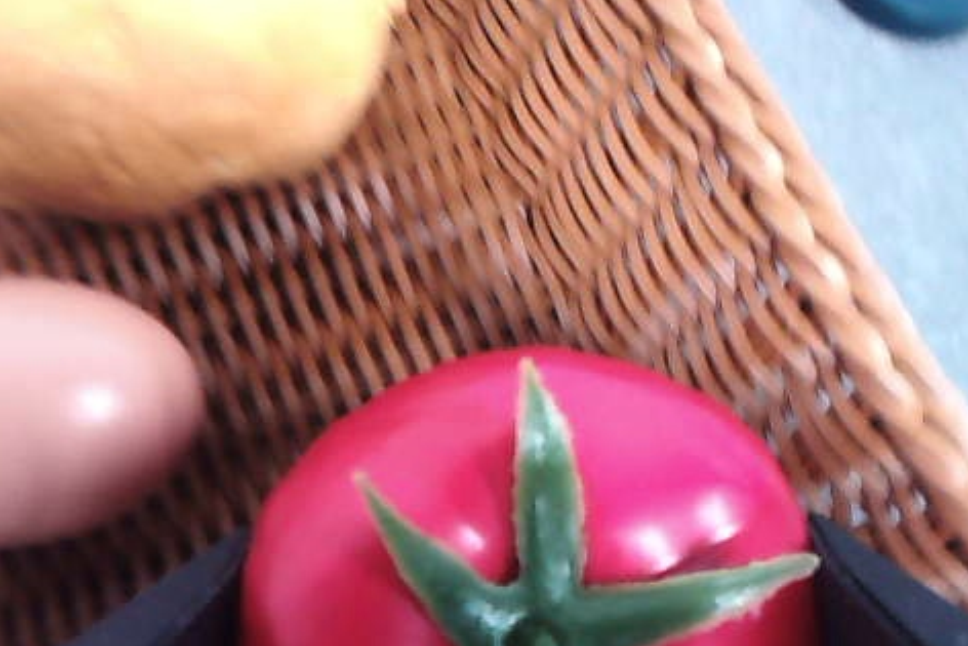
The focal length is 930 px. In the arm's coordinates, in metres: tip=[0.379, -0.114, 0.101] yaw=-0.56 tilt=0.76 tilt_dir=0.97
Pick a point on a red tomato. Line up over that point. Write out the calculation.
Red tomato: at (530, 612)
Where the gripper would land: (541, 549)
Gap right in the picture: about -0.002 m
Gap up in the picture: about -0.010 m
Picture right, in the arm's axes = (cos(yaw), sin(yaw)) = (cos(-0.56), sin(-0.56)) = (0.847, -0.531)
Picture up, in the arm's axes = (-sin(yaw), cos(yaw)) = (0.531, 0.847)
Move = gap right * picture right + gap up * picture up = -0.002 * (0.847, -0.531) + (-0.010) * (0.531, 0.847) = (-0.007, -0.007) m
Goal = tip + move = (0.379, -0.114) + (-0.007, -0.007) = (0.372, -0.121) m
Length of the move = sqrt((-0.007)^2 + (-0.007)^2) = 0.010 m
Already lined up (within 0.02 m)? 0.010 < 0.02, so yes
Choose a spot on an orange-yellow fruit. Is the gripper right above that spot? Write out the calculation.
Orange-yellow fruit: at (91, 17)
Where the gripper would land: (541, 549)
Gap right in the picture: about -0.069 m
Gap up in the picture: about 0.078 m
Picture right, in the arm's axes = (cos(yaw), sin(yaw)) = (cos(-0.56), sin(-0.56)) = (0.847, -0.531)
Picture up, in the arm's axes = (-sin(yaw), cos(yaw)) = (0.531, 0.847)
Move = gap right * picture right + gap up * picture up = -0.069 * (0.847, -0.531) + 0.078 * (0.531, 0.847) = (-0.017, 0.103) m
Goal = tip + move = (0.379, -0.114) + (-0.017, 0.103) = (0.362, -0.011) m
Length of the move = sqrt((-0.017)^2 + 0.103^2) = 0.104 m
Lined up (within 0.02 m)? 0.104 >= 0.02, so no
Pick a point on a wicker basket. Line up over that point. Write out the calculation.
Wicker basket: at (683, 202)
Where the gripper would land: (541, 549)
Gap right in the picture: about 0.026 m
Gap up in the picture: about 0.062 m
Picture right, in the arm's axes = (cos(yaw), sin(yaw)) = (cos(-0.56), sin(-0.56)) = (0.847, -0.531)
Picture up, in the arm's axes = (-sin(yaw), cos(yaw)) = (0.531, 0.847)
Move = gap right * picture right + gap up * picture up = 0.026 * (0.847, -0.531) + 0.062 * (0.531, 0.847) = (0.055, 0.039) m
Goal = tip + move = (0.379, -0.114) + (0.055, 0.039) = (0.434, -0.075) m
Length of the move = sqrt(0.055^2 + 0.039^2) = 0.067 m
Already lined up (within 0.02 m)? 0.067 >= 0.02, so no
